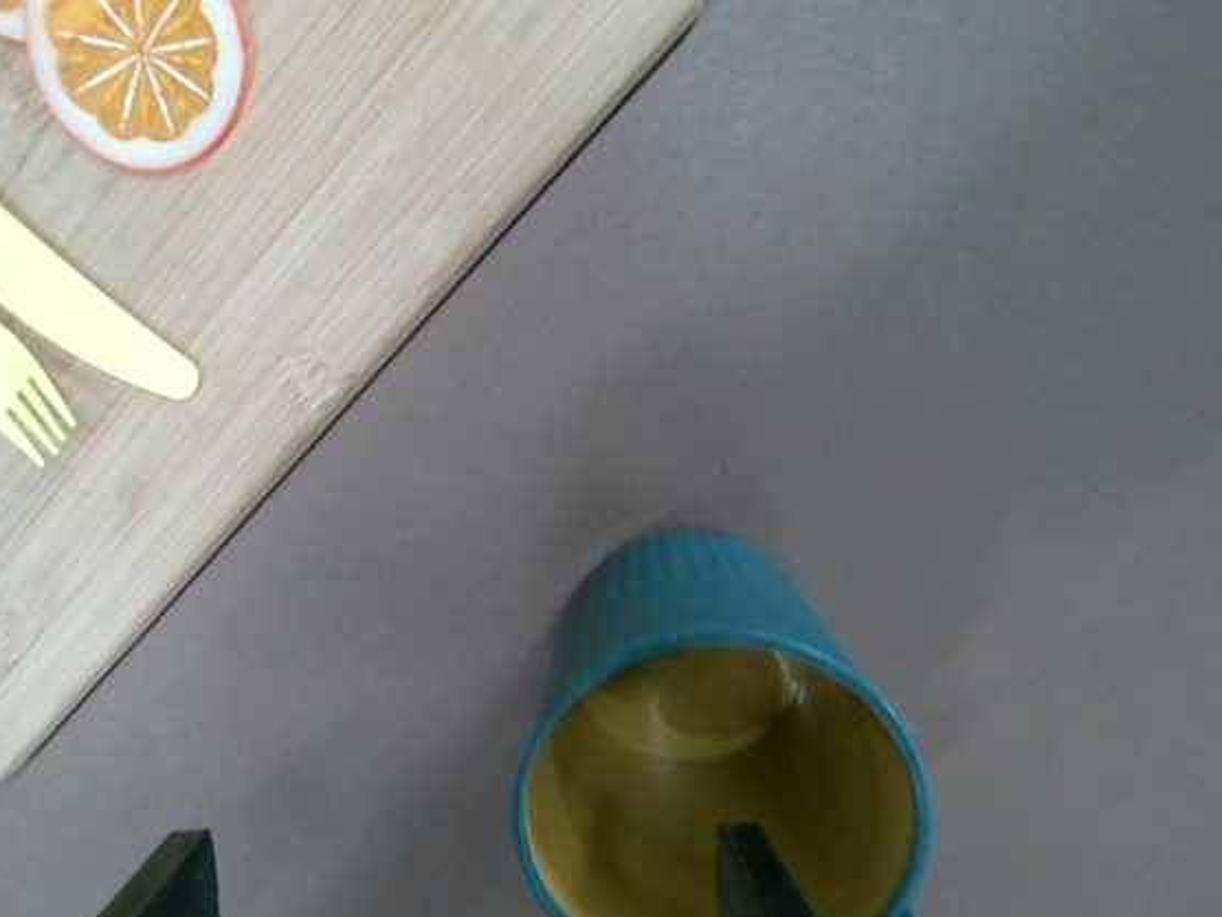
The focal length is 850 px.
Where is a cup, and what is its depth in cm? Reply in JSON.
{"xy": [706, 704], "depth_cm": 26.2}
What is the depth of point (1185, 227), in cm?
21.9
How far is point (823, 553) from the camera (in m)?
0.249
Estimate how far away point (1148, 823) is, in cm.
25.7
